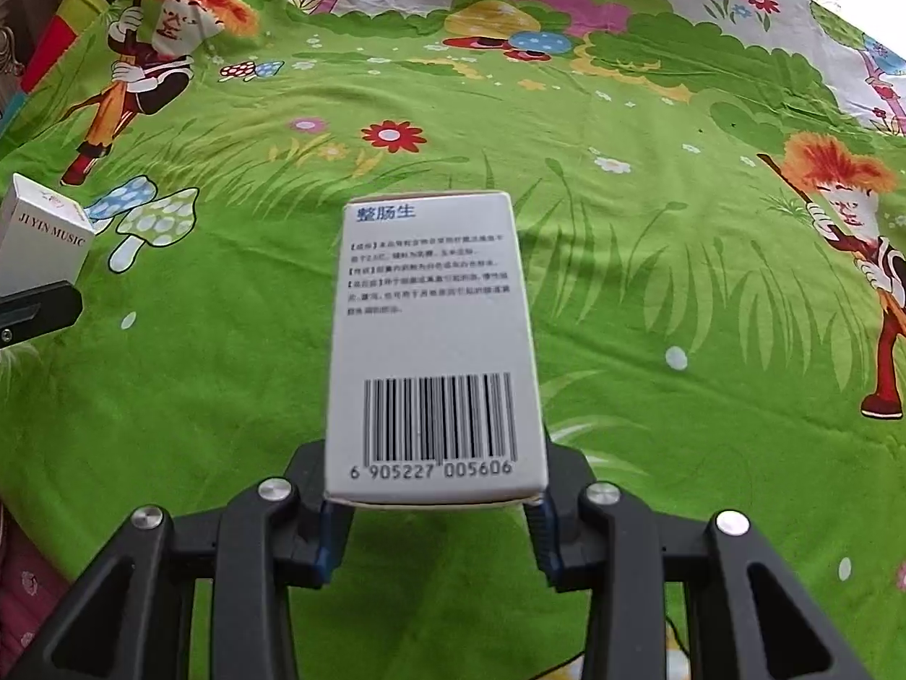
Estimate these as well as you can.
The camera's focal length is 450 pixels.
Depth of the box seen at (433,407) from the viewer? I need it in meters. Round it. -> 0.08 meters.
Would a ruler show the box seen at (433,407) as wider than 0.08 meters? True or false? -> False.
